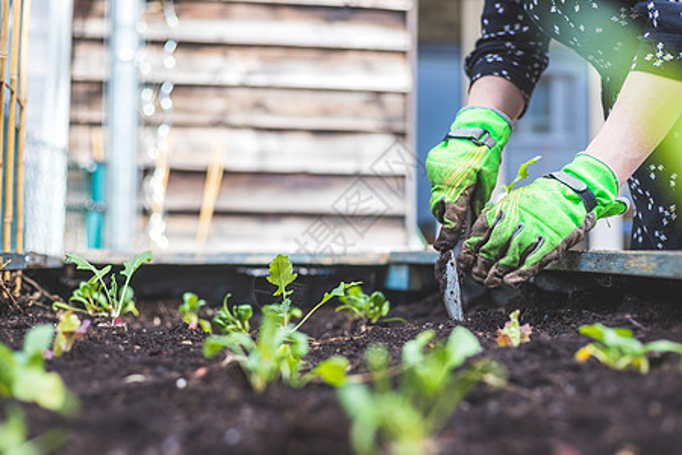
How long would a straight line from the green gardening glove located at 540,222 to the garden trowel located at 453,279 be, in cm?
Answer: 18.1 cm
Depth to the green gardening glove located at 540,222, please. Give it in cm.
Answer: 96.5 cm
